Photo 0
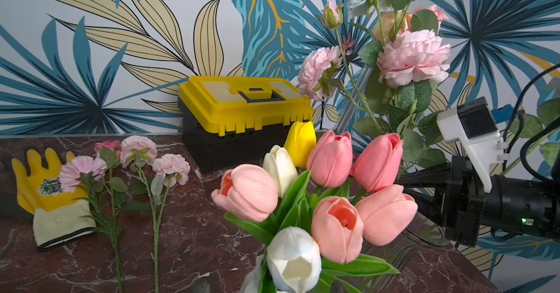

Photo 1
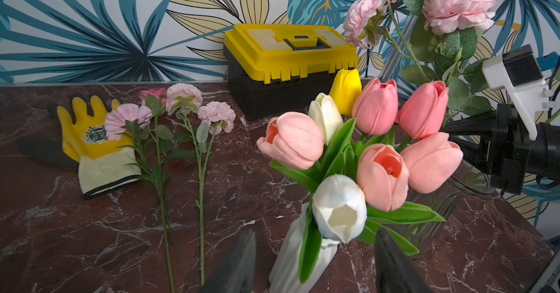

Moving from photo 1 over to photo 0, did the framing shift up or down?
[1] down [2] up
2
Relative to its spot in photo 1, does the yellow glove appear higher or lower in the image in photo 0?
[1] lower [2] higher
1
